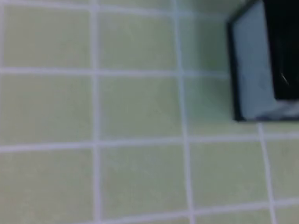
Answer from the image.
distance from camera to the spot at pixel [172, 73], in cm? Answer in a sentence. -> The distance from the camera to the spot at pixel [172, 73] is 25.9 centimeters.
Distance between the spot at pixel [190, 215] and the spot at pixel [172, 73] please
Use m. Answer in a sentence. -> The vector from the spot at pixel [190, 215] to the spot at pixel [172, 73] has a length of 0.078 meters.
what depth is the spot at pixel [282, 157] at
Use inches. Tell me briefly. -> The depth of the spot at pixel [282, 157] is 10.2 inches.
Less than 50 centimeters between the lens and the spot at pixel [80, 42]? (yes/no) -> yes
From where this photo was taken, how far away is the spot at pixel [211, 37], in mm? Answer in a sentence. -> In camera coordinates, the spot at pixel [211, 37] has a depth of 275 millimeters.
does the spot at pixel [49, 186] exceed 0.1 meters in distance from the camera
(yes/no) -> yes
